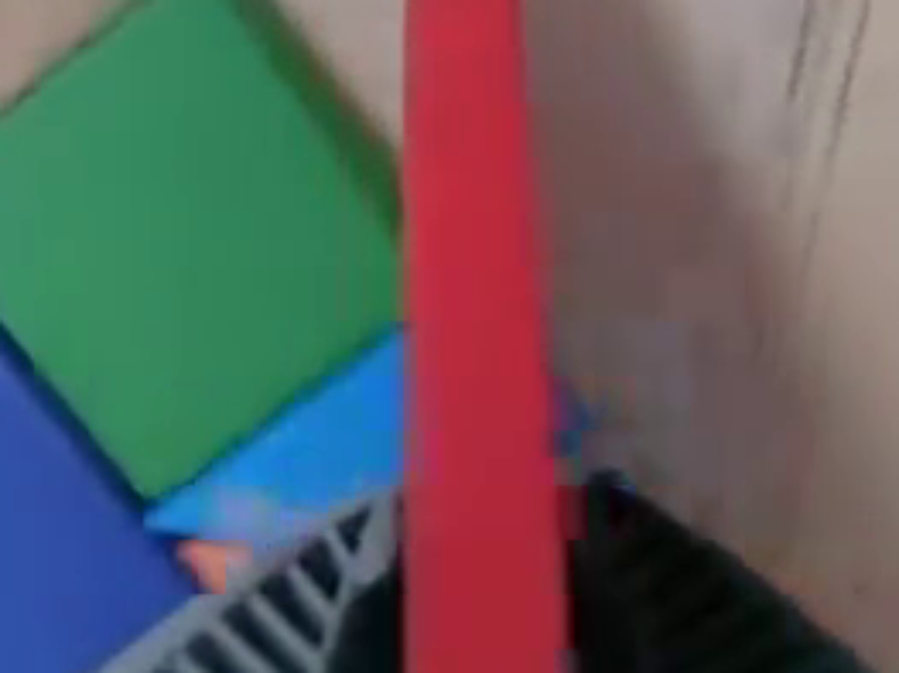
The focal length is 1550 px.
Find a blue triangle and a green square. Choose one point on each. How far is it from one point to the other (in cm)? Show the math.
Blue triangle: at (29, 565), depth: about 15.1 cm
Green square: at (172, 216), depth: about 13.8 cm
Difference in the image plane: about 3.7 cm
Depth difference = 15.1 - 13.8 = 1.3 cm
Straight-line distance = sqrt(difference in the image plane^2 + depth difference^2) = sqrt(3.7^2 + 1.3^2) = 3.9 cm
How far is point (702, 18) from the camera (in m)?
0.13
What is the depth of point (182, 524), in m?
0.15
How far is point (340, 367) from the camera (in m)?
0.14
